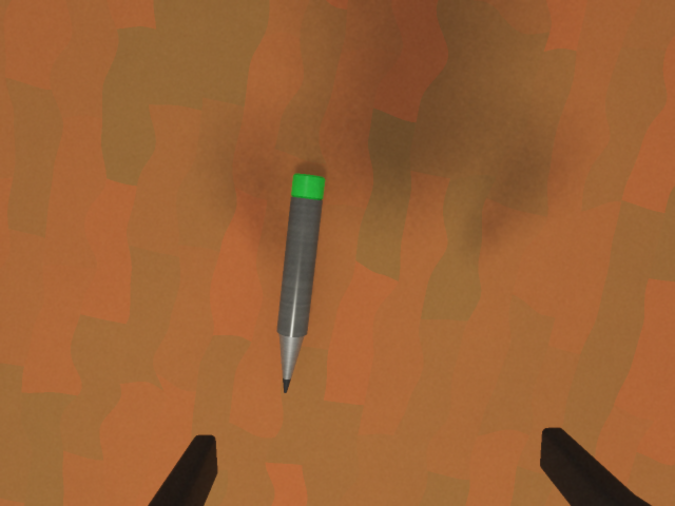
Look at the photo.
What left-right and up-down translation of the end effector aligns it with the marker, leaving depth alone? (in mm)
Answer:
Left by 33 mm / up by 37 mm
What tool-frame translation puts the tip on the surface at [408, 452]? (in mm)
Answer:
Right by 34 mm / down by 86 mm / forward by 121 mm
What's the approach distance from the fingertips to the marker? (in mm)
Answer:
105 mm
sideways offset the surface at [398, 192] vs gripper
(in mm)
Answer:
Right by 24 mm
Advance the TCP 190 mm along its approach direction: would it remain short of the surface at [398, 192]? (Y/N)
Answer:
N
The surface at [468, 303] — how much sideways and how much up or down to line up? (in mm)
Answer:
Right by 69 mm / up by 12 mm
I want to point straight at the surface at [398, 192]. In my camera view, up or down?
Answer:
Up
